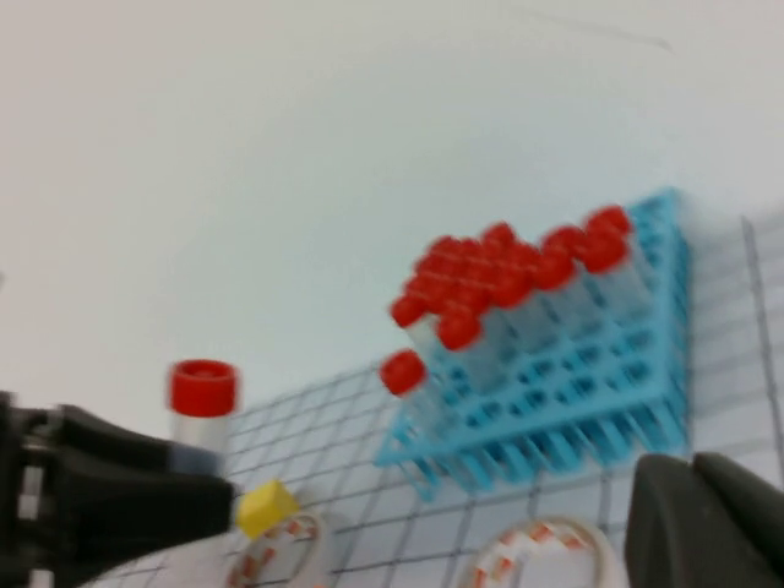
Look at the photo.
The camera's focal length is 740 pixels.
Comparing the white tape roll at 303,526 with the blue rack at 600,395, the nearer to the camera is the blue rack.
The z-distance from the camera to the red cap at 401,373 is forty-three centimetres.
